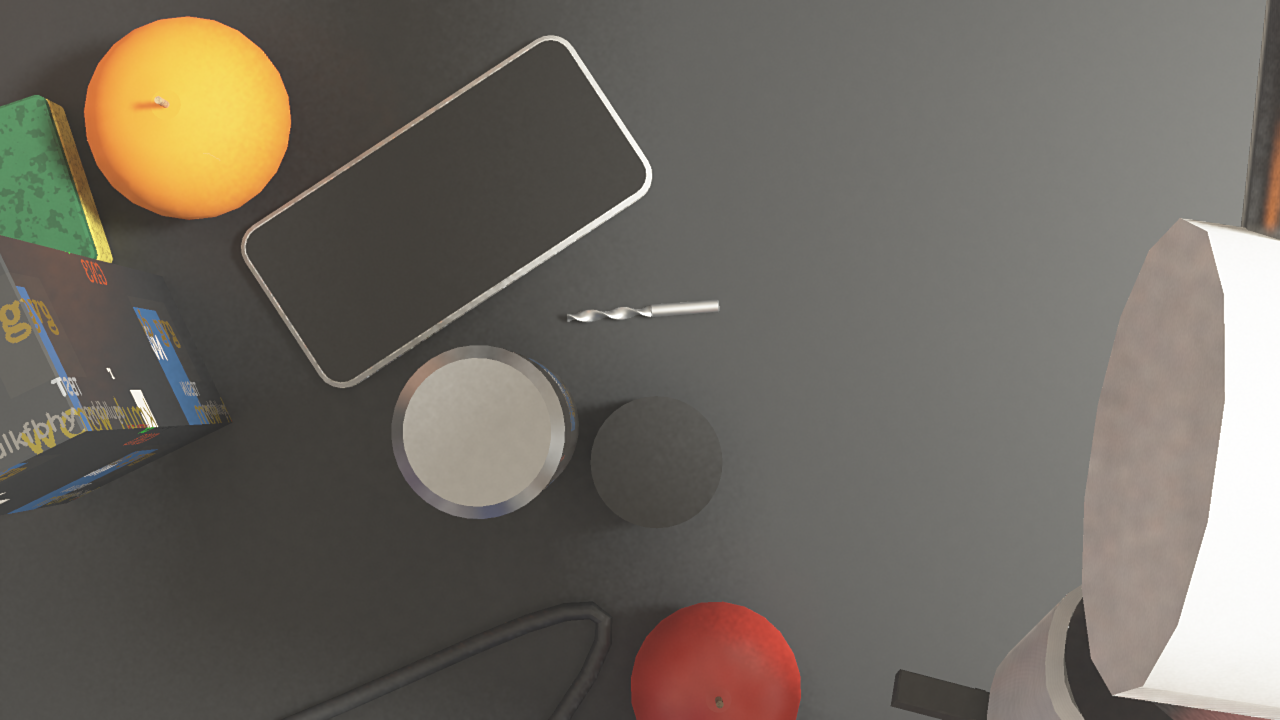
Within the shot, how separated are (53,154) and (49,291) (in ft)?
0.494

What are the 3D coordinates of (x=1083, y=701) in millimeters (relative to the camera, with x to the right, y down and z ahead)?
(113, 87, 489)

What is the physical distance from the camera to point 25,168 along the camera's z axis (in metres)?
0.692

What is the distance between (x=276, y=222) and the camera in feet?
2.327

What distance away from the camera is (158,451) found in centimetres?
68.7

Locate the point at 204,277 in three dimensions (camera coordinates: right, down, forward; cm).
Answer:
(-16.3, -3.1, 71.7)

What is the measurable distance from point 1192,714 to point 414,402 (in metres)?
0.251

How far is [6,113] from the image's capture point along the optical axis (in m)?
0.692

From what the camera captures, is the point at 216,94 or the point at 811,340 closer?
the point at 216,94

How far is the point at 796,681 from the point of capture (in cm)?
67.5

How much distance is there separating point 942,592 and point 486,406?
0.219m

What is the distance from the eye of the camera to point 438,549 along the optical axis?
0.715m

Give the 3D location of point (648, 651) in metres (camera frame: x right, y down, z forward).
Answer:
(0.003, 0.102, 0.675)

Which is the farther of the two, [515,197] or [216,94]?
[515,197]

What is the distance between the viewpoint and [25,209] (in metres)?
0.691

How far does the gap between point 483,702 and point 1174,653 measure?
1.274ft

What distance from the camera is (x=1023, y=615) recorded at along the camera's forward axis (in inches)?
28.11

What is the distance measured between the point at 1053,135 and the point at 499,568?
26.2 cm

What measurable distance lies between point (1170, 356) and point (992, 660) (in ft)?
1.117

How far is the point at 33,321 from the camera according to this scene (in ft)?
1.730
